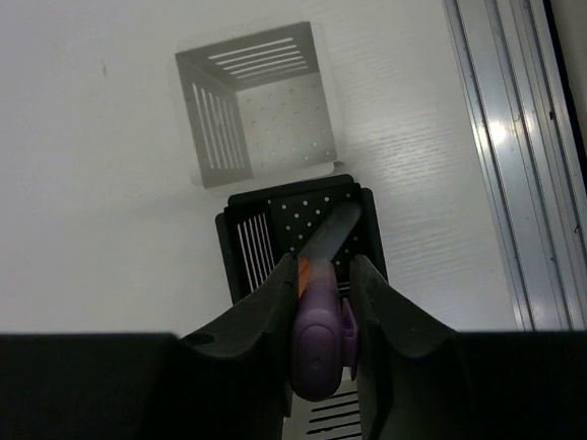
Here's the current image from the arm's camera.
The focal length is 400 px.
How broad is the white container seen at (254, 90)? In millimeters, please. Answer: Maybe 84 mm.
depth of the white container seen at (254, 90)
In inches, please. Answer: About 12.2 in from the camera.
